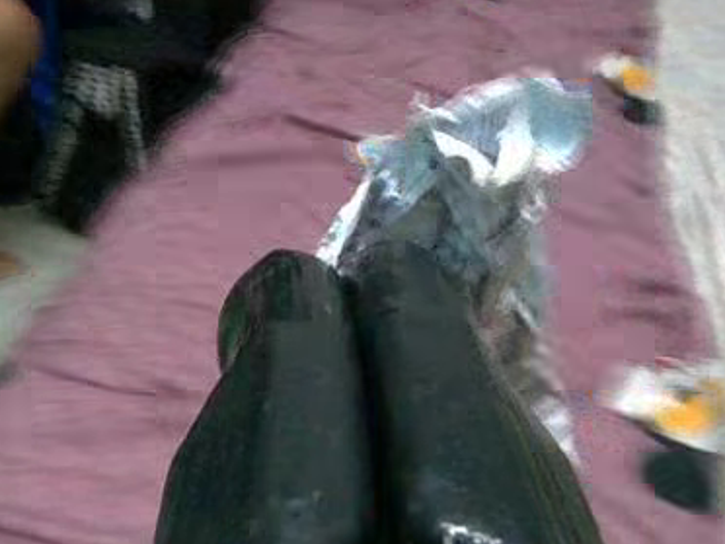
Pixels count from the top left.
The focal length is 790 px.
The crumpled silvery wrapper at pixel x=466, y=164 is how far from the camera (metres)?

0.109 m.

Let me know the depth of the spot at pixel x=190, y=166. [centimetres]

72.7 cm.

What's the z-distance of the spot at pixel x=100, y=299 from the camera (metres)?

0.575 m.

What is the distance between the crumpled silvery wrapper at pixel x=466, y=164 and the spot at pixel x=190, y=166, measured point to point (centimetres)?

64.7 cm.

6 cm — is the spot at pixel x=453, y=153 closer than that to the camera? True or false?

False.

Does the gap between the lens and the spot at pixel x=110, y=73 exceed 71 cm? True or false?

True.

